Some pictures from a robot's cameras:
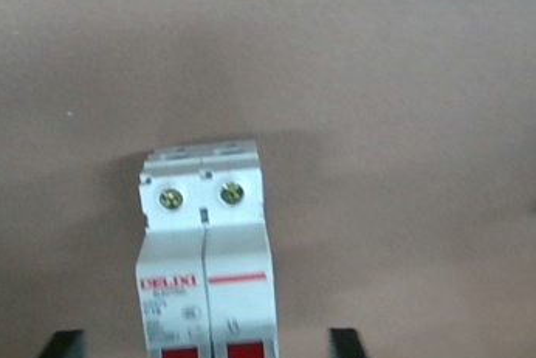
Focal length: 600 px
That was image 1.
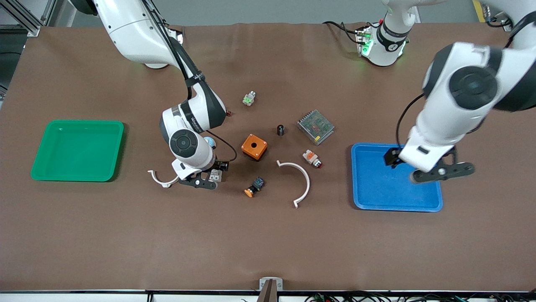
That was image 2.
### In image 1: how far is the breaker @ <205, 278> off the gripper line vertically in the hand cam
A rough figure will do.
1 inch up

